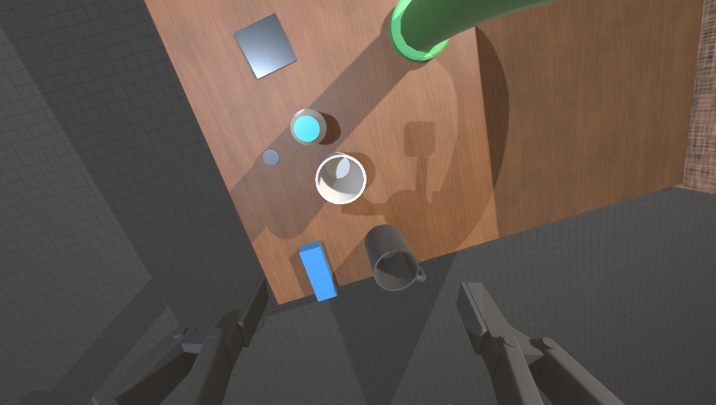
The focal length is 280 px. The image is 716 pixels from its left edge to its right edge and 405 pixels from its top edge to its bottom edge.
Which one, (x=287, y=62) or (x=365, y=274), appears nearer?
(x=287, y=62)

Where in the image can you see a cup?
(340, 178)

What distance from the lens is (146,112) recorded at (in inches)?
37.70

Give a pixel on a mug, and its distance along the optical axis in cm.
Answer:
(393, 264), 49.5 cm

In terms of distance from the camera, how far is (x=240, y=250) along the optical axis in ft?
3.755

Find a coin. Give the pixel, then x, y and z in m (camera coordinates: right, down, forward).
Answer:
(271, 157), at (-0.138, -0.072, 0.444)

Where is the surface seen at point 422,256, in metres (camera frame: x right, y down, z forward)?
(0.123, 0.102, 0.532)

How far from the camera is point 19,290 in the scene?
42.99 inches

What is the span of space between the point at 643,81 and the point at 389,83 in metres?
0.445

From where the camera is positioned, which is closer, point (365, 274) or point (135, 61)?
point (365, 274)

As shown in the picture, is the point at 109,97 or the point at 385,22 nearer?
the point at 385,22

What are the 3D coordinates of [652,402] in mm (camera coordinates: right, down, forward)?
(1853, 1257, 1754)

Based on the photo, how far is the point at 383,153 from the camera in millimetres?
465

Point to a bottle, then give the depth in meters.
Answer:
[308, 126], 0.328 meters

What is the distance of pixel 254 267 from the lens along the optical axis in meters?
1.174

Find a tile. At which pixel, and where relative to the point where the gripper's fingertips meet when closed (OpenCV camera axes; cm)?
[265, 45], offset (-13.4, -27.1, 24.7)

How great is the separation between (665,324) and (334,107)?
2246 millimetres

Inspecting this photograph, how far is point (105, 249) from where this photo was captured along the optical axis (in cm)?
108.1

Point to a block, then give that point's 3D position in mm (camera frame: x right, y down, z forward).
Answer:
(318, 270), at (-69, 119, 488)

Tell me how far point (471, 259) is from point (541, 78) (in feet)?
3.203

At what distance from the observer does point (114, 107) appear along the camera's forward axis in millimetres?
942

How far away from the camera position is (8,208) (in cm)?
99.9

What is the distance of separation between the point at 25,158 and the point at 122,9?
61.5cm
